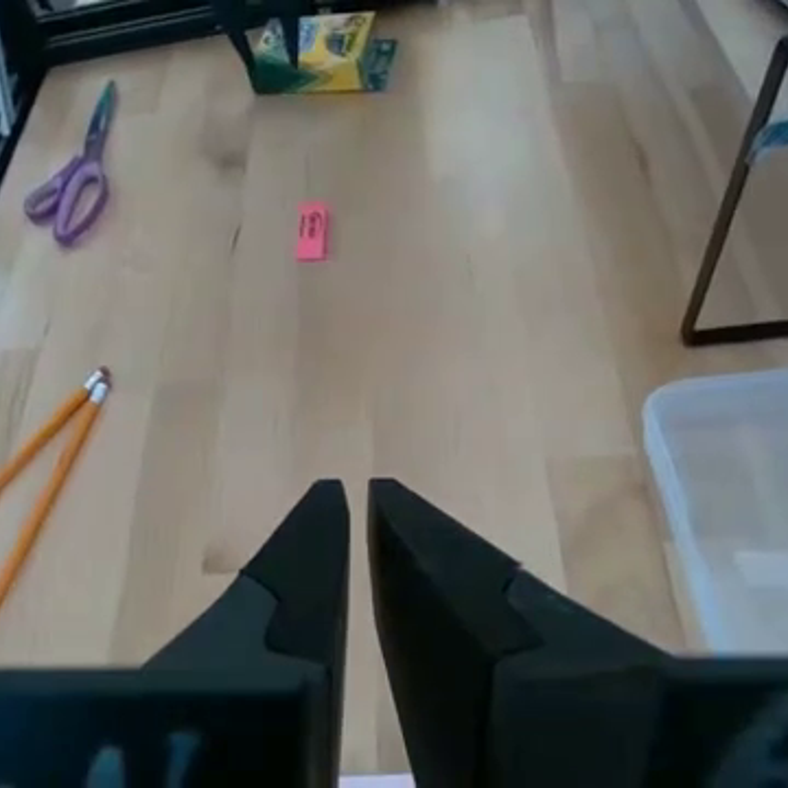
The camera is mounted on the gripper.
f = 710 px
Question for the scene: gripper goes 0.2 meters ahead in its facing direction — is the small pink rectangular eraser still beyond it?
yes
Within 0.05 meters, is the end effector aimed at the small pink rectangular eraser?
yes
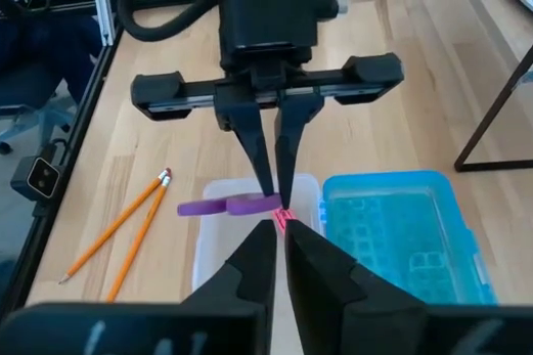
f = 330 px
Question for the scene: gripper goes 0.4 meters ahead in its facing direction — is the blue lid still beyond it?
no
